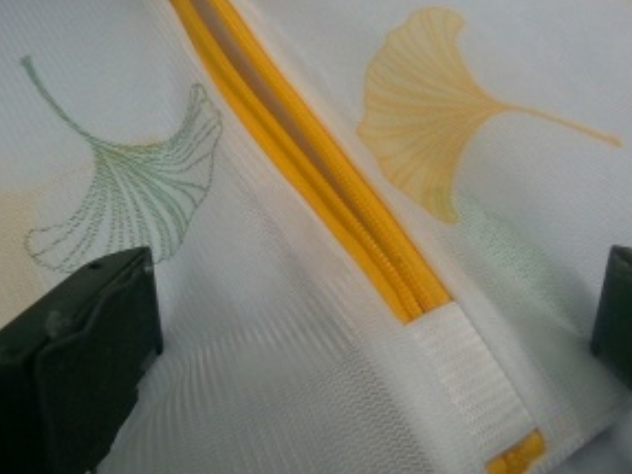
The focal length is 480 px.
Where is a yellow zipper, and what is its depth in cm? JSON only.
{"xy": [293, 137], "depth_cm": 11.6}
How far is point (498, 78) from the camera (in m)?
0.12
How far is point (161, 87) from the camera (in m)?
0.12
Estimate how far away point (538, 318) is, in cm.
9.1
